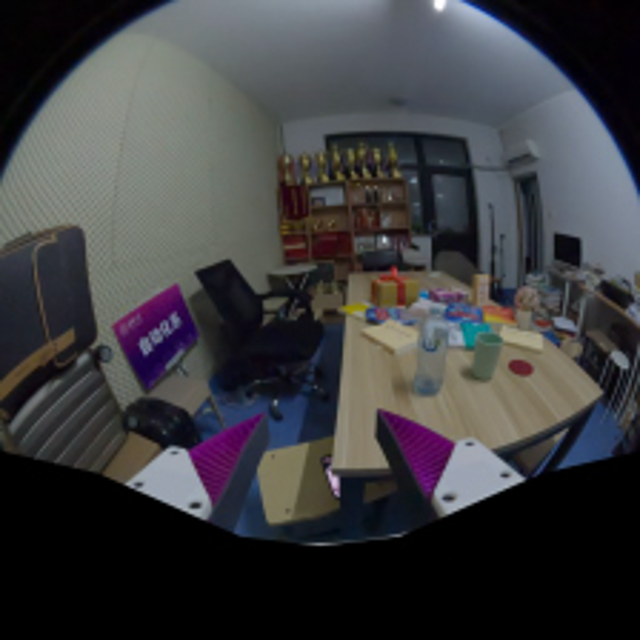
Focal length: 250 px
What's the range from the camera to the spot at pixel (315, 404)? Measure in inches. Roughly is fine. Approximately 70 in.
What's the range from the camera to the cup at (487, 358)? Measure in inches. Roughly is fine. Approximately 20 in.
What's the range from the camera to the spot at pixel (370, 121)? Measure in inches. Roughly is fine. Approximately 116 in.
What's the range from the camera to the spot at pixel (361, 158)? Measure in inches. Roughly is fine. Approximately 119 in.
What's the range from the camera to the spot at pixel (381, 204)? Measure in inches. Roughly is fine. Approximately 129 in.
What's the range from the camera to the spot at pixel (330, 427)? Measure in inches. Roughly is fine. Approximately 61 in.
